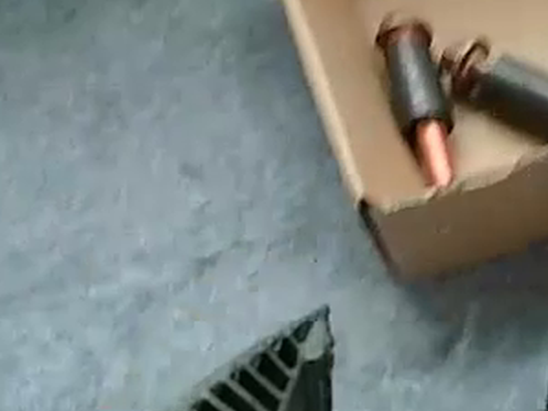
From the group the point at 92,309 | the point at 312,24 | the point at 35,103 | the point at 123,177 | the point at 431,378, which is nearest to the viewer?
the point at 431,378

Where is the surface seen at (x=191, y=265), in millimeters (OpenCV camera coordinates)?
(-27, 20, 279)

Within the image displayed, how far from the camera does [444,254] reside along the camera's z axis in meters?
0.235

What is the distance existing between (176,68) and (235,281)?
10.7 centimetres

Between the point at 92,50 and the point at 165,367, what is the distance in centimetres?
15.7

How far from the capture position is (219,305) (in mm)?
267

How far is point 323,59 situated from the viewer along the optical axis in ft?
0.790

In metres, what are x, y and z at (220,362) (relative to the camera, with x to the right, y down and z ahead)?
(-0.016, 0.048, 0.255)

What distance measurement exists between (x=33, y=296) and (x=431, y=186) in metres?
0.141

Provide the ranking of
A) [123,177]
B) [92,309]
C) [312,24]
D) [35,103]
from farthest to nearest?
1. [35,103]
2. [123,177]
3. [92,309]
4. [312,24]

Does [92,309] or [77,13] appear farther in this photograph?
[77,13]

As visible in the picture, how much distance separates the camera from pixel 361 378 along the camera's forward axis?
23.6cm

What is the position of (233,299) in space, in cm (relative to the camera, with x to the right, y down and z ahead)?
(-1.3, 3.0, 26.6)

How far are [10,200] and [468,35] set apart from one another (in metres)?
0.181

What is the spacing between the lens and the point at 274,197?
11.19 inches

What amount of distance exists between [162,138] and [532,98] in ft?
0.455

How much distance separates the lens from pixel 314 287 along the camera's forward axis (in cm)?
25.9

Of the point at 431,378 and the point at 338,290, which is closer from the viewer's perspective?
the point at 431,378

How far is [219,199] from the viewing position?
0.957ft

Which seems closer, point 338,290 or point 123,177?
point 338,290

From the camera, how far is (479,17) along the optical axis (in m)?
0.299

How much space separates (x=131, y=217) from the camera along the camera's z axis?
0.300m

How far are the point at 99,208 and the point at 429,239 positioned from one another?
133 mm
